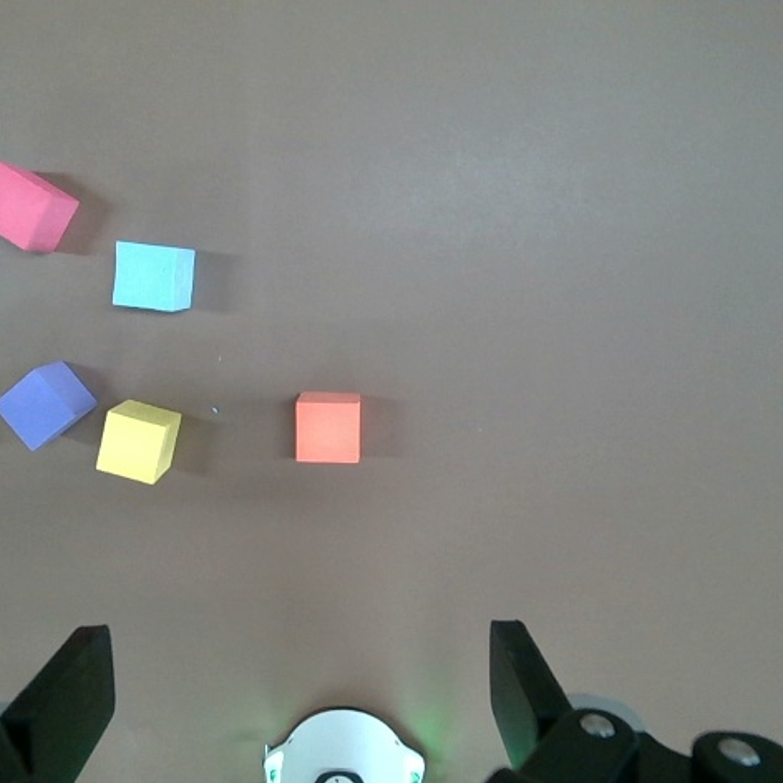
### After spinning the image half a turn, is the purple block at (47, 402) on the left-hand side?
No.

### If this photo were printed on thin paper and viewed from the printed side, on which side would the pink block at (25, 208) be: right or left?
Left.

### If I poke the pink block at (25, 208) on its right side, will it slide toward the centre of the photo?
No.

